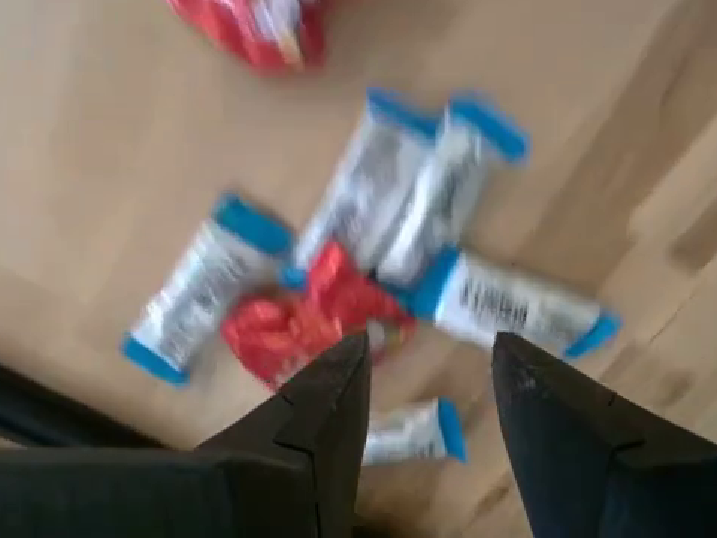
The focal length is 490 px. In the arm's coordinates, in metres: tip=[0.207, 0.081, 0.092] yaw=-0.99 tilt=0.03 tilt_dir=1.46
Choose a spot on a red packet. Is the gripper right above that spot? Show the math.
Red packet: at (281, 328)
Where the gripper would land: (423, 247)
Error right in the image ~ -0.062 m
Error up in the image ~ -0.037 m
Image right, in the arm's axes = (cos(yaw), sin(yaw)) = (cos(-0.99), sin(-0.99)) = (0.549, -0.836)
Image up, in the arm's axes = (-sin(yaw), cos(yaw)) = (0.836, 0.549)
Move = error right * image right + error up * image up = -0.062 * (0.549, -0.836) + (-0.037) * (0.836, 0.549) = (-0.065, 0.032) m
Goal = tip + move = (0.207, 0.081) + (-0.065, 0.032) = (0.142, 0.113) m
Length of the move = sqrt((-0.065)**2 + 0.032**2) = 0.072 m
Lined up (within 0.02 m)? 0.072 >= 0.02, so no
